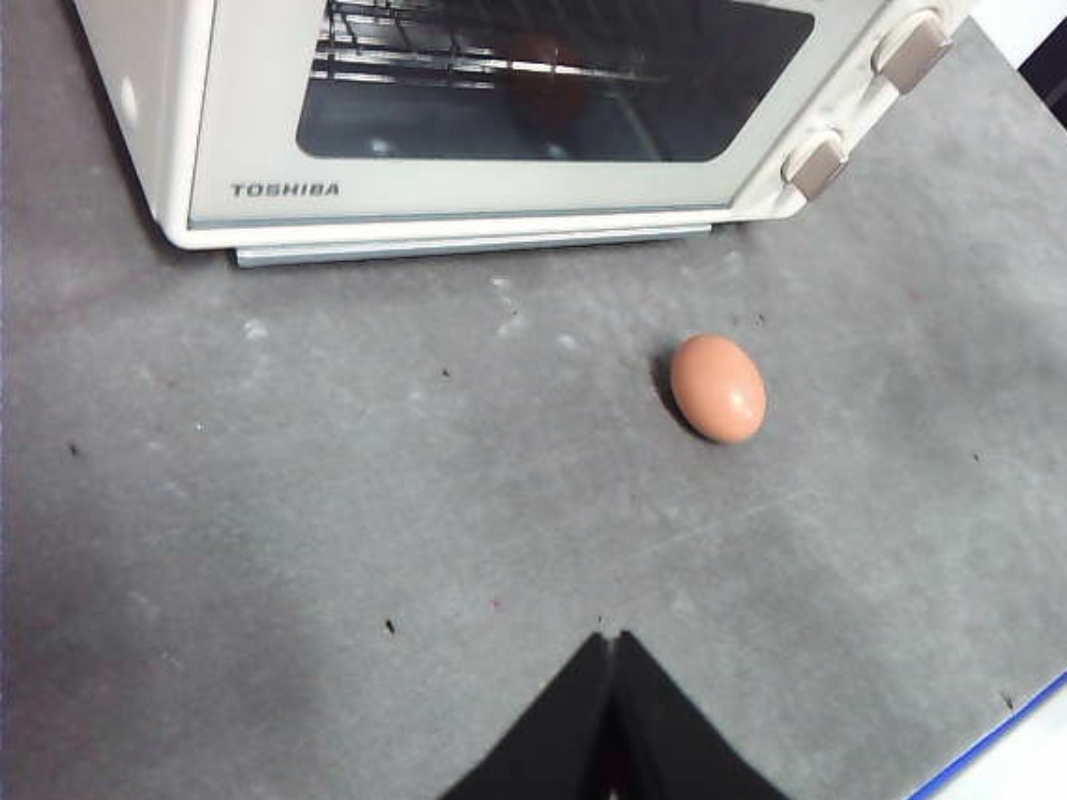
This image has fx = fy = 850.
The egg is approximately 0.048 meters in width.
